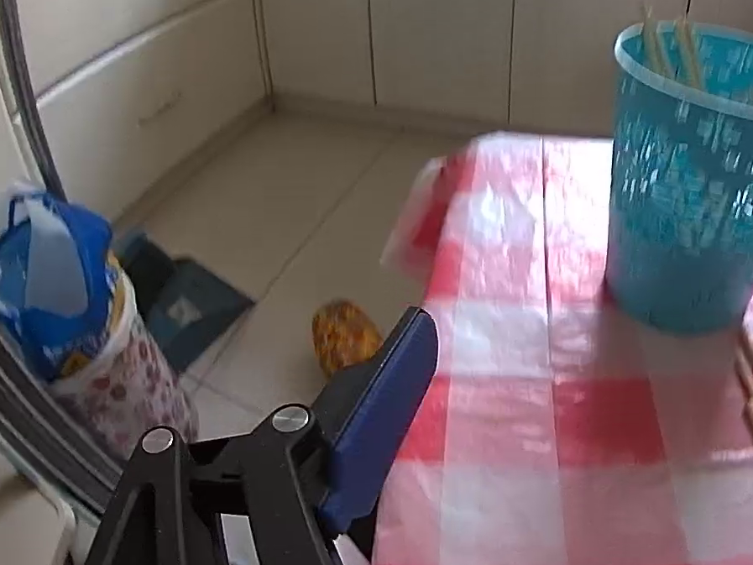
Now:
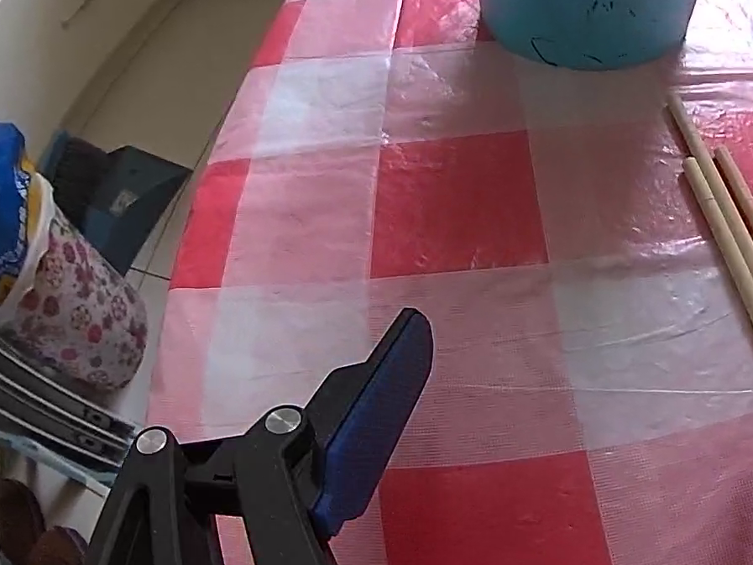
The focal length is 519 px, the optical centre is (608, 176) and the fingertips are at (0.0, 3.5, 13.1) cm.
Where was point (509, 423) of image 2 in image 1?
[644, 550]
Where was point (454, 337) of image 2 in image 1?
[611, 502]
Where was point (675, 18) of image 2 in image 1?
[743, 301]
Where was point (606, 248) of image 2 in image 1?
[700, 455]
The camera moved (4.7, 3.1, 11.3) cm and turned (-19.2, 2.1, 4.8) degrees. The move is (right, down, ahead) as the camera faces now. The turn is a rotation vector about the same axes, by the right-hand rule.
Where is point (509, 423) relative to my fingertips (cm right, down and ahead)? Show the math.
Same point in image 1: (644, 550)
Lens distortion: too large to triangulate
Depth by eye ≈ 12.2 cm
Right of the camera ≈ -2.6 cm
Down from the camera ≈ 6.4 cm
Offset = (right, down, depth) − fingertips = (-2.6, 6.4, 12.2) − (0.0, 3.5, 13.1) = (-2.6, 2.9, -0.9) cm
Between the fingers? no
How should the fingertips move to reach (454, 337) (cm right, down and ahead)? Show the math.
Same point in image 1: (611, 502)
Lens distortion: too large to triangulate
Depth by eye ≈ 13.6 cm
Right of the camera ≈ -4.3 cm
Down from the camera ≈ 4.5 cm
Offset = (right, down, depth) − fingertips = (-4.3, 4.5, 13.6) − (0.0, 3.5, 13.1) = (-4.3, 1.0, 0.5) cm
Between the fingers? maybe
